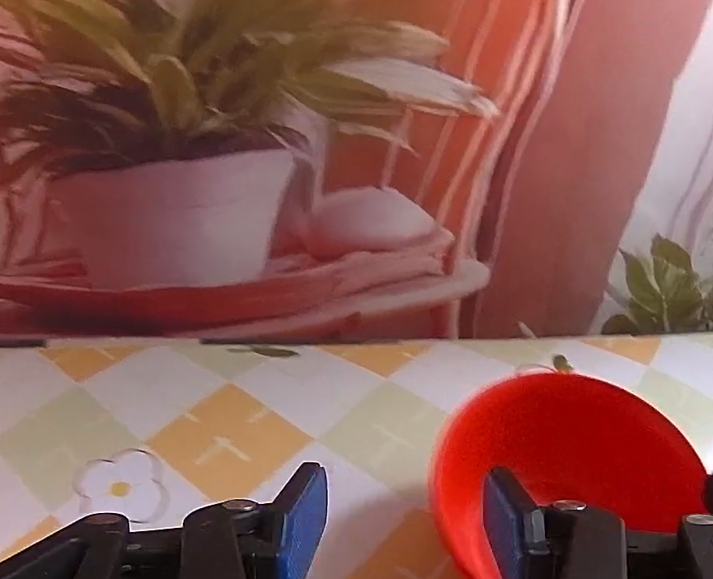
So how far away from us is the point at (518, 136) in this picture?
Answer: 38.0 centimeters
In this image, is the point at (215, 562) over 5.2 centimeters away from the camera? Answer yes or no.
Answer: yes
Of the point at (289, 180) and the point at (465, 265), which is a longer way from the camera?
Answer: the point at (465, 265)
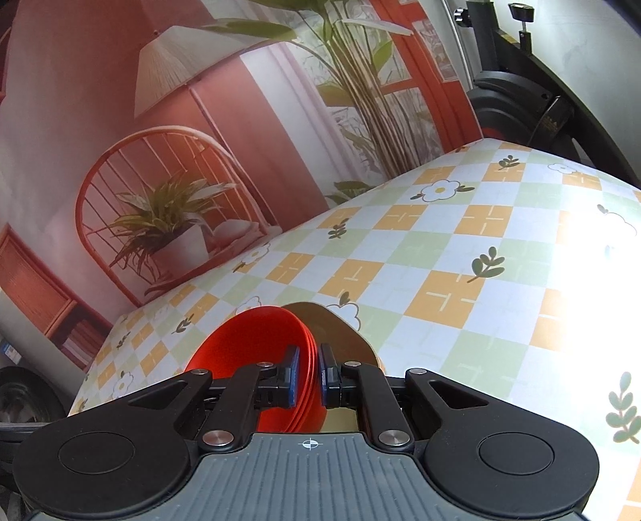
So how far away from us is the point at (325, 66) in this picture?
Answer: 46.9 centimeters
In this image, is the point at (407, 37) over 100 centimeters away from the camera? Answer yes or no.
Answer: no
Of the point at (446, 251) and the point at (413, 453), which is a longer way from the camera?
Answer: the point at (446, 251)
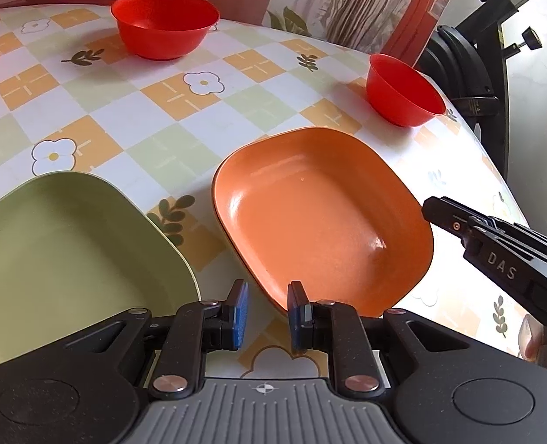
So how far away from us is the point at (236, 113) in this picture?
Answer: 29.4 centimeters
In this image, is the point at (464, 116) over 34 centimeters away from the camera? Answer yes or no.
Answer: yes
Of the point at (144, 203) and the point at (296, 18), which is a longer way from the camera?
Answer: the point at (296, 18)
